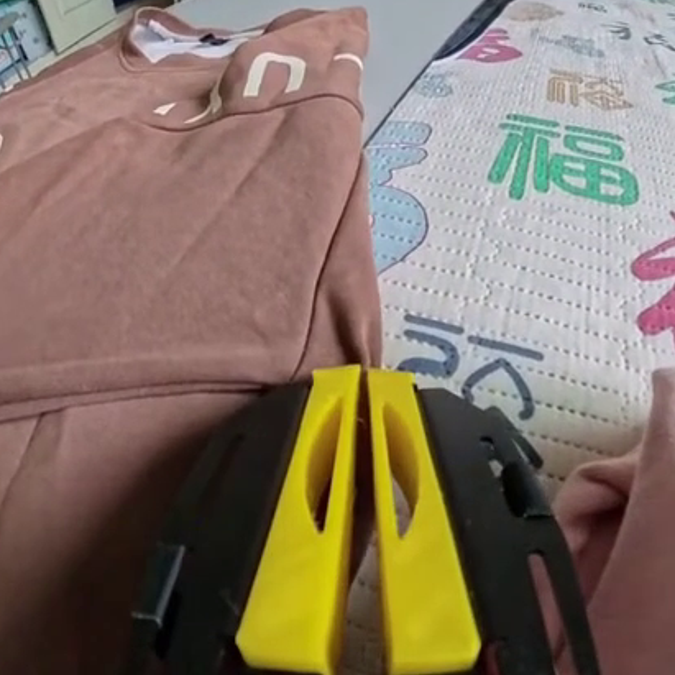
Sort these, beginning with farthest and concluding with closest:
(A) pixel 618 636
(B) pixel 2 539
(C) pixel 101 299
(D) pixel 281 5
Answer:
(D) pixel 281 5
(C) pixel 101 299
(B) pixel 2 539
(A) pixel 618 636

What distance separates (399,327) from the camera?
21.3 centimetres

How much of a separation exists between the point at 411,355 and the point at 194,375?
0.304 ft

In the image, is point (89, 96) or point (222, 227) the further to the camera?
point (89, 96)

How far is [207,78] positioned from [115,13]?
262.0cm

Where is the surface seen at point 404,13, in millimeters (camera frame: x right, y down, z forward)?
(75, -400, 495)

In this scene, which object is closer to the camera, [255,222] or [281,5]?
[255,222]

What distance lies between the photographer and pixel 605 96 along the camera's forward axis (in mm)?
350

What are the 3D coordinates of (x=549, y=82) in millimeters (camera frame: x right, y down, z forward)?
(191, -241, 369)

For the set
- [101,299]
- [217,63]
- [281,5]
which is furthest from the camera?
[281,5]

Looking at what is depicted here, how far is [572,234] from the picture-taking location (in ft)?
0.793

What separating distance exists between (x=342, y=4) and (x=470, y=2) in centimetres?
17.4

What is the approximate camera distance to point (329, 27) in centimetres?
33.8

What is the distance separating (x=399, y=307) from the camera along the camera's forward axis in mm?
221

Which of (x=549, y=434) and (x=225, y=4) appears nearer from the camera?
(x=549, y=434)

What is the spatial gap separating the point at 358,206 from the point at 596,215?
146 millimetres

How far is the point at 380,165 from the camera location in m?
0.297

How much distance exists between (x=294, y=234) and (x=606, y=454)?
167 millimetres

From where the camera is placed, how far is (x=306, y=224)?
0.218 m

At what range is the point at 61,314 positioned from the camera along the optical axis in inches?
8.23

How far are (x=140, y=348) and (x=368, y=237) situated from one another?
0.119m

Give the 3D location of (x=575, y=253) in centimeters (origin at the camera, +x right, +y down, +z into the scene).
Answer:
(13.0, -4.8, 23.2)

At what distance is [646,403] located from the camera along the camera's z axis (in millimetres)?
173
